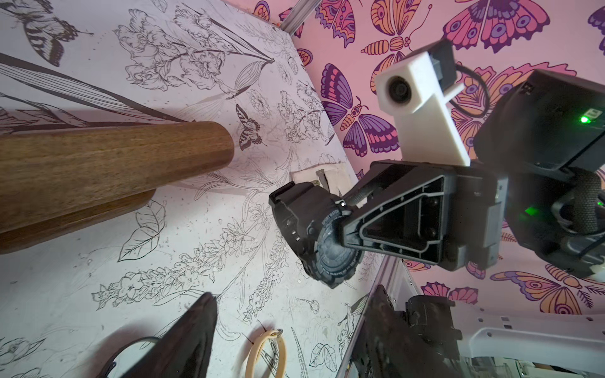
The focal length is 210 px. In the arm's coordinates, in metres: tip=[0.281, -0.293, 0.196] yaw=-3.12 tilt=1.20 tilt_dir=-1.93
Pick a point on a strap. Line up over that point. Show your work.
Strap: pixel (274, 334)
Going straight down, the gripper lands at: (161, 321)
Offset right in the picture ≈ 0.132 m
Offset up in the picture ≈ -0.011 m
Picture right, in the arm's axes = (cos(yaw), sin(yaw)) = (cos(-3.12), sin(-3.12)) = (-1.000, -0.022)
Picture up, in the arm's axes = (-sin(yaw), cos(yaw)) = (0.022, -1.000)
Move = offset right × picture right + offset up × picture up = 0.132 × (-1.000, -0.022) + (-0.011) × (0.022, -1.000) = (-0.132, 0.008) m
Target = tip + move = (0.281, -0.293) + (-0.132, 0.008) = (0.149, -0.285) m
Distance to move = √((-0.132)² + 0.008²) = 0.132 m
Lined up already (within 0.02 m)? 0.132 ≥ 0.02, so no
